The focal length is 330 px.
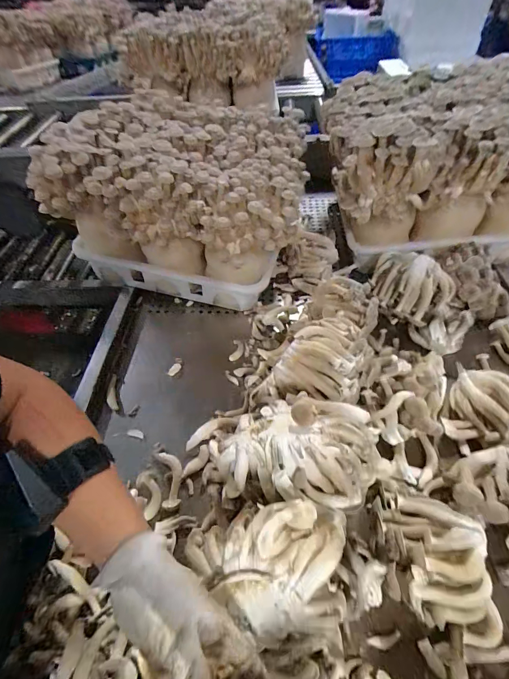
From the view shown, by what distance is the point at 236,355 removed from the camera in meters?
0.68

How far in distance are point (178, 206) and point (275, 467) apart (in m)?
0.46

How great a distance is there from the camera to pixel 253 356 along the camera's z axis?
0.67 m

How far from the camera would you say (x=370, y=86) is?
0.77m

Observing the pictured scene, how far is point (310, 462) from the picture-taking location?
39.1 cm

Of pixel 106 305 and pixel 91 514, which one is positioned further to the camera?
pixel 106 305

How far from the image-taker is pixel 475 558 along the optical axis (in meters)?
0.36

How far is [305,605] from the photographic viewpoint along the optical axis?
30.5 centimetres

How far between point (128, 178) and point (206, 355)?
0.35 m

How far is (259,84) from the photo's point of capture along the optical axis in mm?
1049

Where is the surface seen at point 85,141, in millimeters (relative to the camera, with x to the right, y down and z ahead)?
(-308, -360, 605)

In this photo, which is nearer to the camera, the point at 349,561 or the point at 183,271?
the point at 349,561

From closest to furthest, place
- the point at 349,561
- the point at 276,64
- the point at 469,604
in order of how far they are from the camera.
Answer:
1. the point at 469,604
2. the point at 349,561
3. the point at 276,64

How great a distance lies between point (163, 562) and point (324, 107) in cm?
99.4

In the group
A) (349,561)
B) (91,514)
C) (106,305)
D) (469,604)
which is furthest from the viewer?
(106,305)

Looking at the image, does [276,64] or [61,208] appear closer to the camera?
[61,208]

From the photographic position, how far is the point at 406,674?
374mm

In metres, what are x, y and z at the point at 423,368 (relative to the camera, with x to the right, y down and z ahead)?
(0.267, 0.046, 0.524)

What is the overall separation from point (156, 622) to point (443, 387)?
0.55 m

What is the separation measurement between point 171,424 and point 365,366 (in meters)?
0.34

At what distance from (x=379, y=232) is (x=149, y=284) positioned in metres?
0.54

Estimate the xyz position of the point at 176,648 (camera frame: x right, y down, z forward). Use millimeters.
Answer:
(-55, 220, 236)

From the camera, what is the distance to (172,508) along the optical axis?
0.48m
